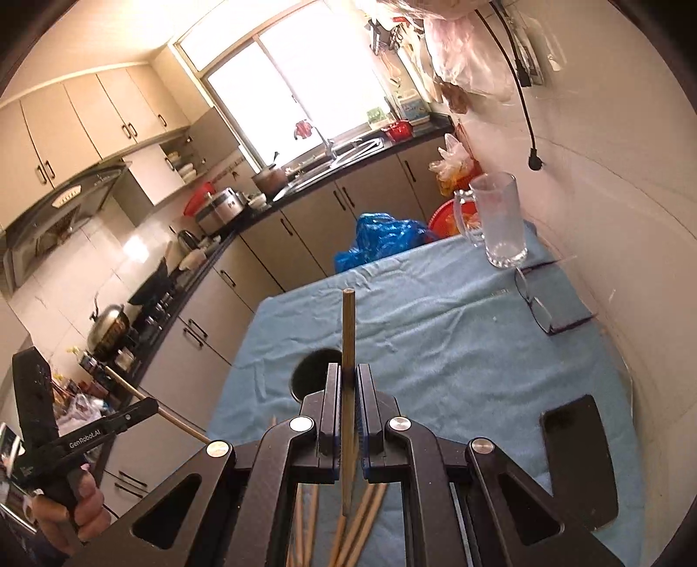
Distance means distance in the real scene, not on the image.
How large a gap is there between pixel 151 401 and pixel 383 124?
191.7 cm

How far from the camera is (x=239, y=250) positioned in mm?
1580

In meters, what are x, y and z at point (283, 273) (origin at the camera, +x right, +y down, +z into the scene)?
(-0.416, -0.192, 1.806)

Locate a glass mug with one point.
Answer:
(499,225)

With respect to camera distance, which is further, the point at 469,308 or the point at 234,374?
the point at 234,374

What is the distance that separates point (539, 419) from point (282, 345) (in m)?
0.487

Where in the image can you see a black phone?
(580, 462)

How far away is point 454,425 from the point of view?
0.913 ft

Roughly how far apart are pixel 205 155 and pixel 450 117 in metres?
1.780

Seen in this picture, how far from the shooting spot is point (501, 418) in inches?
9.92

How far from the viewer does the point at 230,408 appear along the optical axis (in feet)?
1.589

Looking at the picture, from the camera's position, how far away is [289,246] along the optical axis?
1.644 m

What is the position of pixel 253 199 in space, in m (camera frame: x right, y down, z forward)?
(-0.674, -0.759, 1.814)

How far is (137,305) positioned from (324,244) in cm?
116.9

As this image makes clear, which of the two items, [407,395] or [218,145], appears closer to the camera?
[407,395]

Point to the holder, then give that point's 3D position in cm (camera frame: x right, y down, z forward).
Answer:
[312, 373], at (-4.1, 9.3, 33.9)

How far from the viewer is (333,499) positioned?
0.272 meters

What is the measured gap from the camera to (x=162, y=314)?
1084 millimetres

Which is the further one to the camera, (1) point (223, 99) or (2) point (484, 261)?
(1) point (223, 99)

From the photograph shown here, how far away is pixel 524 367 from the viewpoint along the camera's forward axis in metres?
0.278
